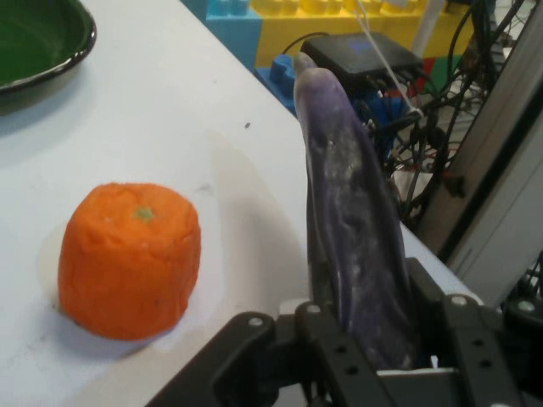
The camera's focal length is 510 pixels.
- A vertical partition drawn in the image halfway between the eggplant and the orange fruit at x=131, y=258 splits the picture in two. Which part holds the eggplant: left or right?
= right
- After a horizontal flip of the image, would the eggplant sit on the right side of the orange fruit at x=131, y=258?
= no
